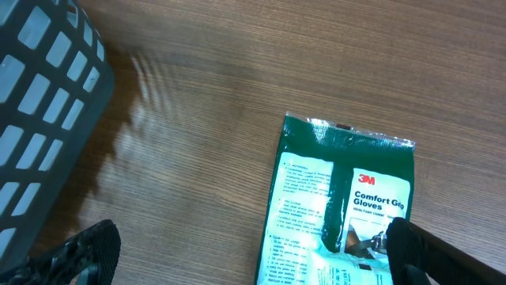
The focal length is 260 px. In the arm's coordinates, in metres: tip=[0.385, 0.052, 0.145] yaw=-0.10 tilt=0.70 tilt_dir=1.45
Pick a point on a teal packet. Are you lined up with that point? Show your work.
Teal packet: at (343, 183)
Spot straight below the gripper: (249, 217)
Error right in the picture: about 0.090 m
Error up in the picture: about 0.033 m
Picture right, in the arm's axes = (cos(yaw), sin(yaw)) = (cos(-0.10), sin(-0.10)) = (0.995, -0.100)
Picture up, in the arm's axes = (-sin(yaw), cos(yaw)) = (0.100, 0.995)
Move = error right * picture right + error up * picture up = 0.090 * (0.995, -0.100) + 0.033 * (0.100, 0.995) = (0.093, 0.024) m
New position = tip + move = (0.385, 0.052) + (0.093, 0.024) = (0.478, 0.076) m
Distance to move = sqrt(0.093^2 + 0.024^2) = 0.096 m
Lined up (within 0.02 m)? 0.096 >= 0.02, so no
